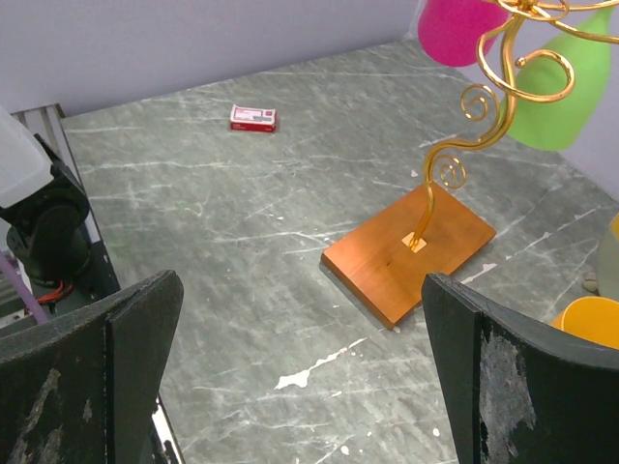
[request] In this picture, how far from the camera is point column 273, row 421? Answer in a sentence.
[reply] Relative to the camera, point column 273, row 421 sits at a depth of 40.8 cm.
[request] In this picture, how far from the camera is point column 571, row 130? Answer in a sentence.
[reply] Relative to the camera, point column 571, row 130 sits at a depth of 39.5 cm.
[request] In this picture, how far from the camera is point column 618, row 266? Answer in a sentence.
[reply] Relative to the camera, point column 618, row 266 sits at a depth of 47.1 cm.
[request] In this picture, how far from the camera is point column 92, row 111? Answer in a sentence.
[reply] Relative to the camera, point column 92, row 111 sits at a depth of 67.1 cm.
